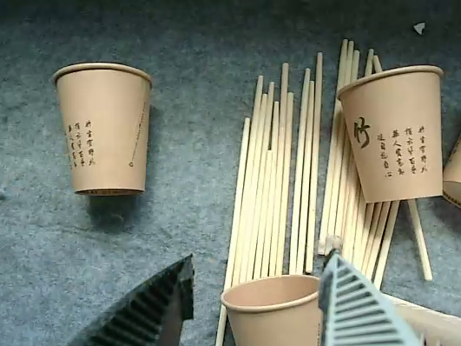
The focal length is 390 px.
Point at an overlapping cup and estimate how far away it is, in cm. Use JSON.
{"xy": [393, 130], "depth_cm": 29.1}
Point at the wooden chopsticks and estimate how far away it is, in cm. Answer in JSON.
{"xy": [271, 173], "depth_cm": 33.7}
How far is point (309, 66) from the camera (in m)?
0.355
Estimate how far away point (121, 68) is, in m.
0.276
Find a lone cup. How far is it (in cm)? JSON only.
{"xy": [107, 126], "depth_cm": 28.3}
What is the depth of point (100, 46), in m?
0.358
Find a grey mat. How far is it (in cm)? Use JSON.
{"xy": [7, 243], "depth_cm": 32.4}
